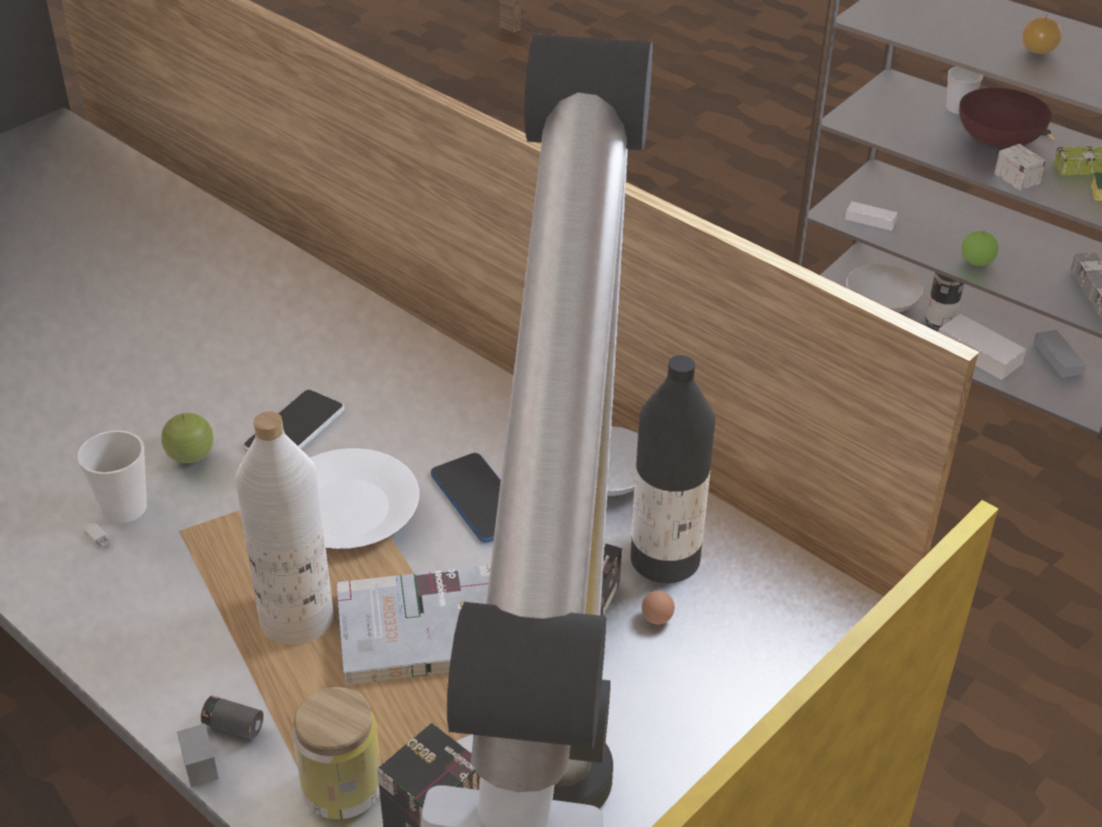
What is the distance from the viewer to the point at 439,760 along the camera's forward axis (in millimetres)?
1425

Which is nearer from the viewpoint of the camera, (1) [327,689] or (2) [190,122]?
(1) [327,689]

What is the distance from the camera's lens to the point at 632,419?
210.8 cm

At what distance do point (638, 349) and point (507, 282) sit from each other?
0.243 m

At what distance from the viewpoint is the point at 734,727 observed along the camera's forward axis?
5.563 feet

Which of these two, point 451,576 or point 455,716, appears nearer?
point 455,716

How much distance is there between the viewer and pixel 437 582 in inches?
71.99

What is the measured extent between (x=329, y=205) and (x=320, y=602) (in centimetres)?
83.0

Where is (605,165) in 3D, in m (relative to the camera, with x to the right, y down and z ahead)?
(0.041, -0.186, 1.138)

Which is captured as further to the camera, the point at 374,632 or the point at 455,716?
the point at 374,632

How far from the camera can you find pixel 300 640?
1775 mm

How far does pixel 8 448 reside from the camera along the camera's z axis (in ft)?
6.678

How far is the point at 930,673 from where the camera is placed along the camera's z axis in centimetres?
177.0

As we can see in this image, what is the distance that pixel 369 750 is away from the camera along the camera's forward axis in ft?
5.088

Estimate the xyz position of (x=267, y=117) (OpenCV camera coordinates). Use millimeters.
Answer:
(-445, -466, 2378)

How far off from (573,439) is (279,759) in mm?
787

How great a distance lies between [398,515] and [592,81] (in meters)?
0.887
